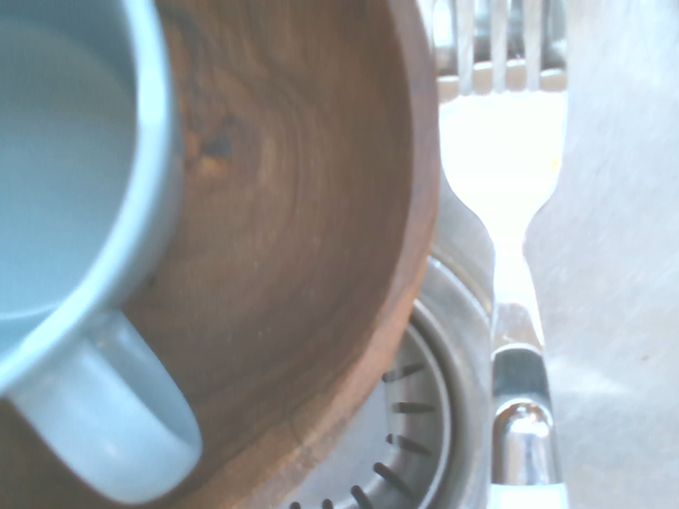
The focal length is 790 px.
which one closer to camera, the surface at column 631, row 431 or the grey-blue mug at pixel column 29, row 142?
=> grey-blue mug at pixel column 29, row 142
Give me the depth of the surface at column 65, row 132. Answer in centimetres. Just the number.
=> 16.9
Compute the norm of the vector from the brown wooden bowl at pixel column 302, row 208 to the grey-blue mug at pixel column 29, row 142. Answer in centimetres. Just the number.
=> 5.8
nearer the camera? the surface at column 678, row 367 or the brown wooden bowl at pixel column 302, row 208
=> brown wooden bowl at pixel column 302, row 208
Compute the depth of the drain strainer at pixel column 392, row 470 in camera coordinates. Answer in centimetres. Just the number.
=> 19.7
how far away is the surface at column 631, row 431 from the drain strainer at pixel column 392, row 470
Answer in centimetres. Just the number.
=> 6.1
